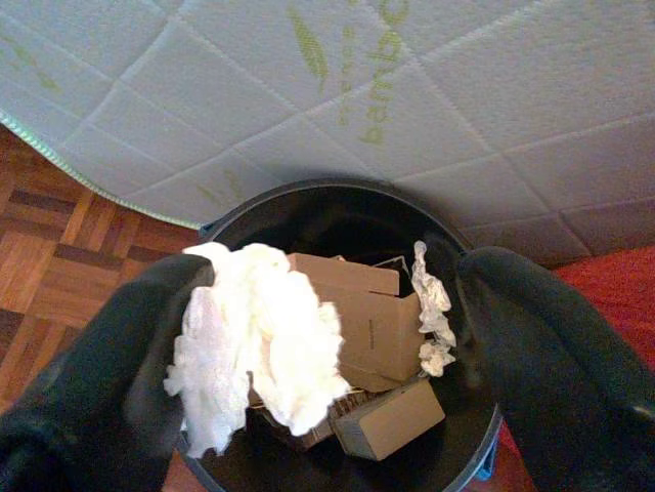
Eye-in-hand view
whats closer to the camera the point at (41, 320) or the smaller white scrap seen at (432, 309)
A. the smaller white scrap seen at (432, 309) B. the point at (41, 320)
A.
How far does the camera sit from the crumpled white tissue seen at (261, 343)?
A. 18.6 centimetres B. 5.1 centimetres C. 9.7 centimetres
C.
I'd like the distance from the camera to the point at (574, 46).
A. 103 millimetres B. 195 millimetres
B.
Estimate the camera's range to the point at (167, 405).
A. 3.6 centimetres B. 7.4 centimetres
B.
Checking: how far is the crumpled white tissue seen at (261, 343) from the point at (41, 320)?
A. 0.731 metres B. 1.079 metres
A.
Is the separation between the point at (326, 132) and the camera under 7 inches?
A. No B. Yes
A.
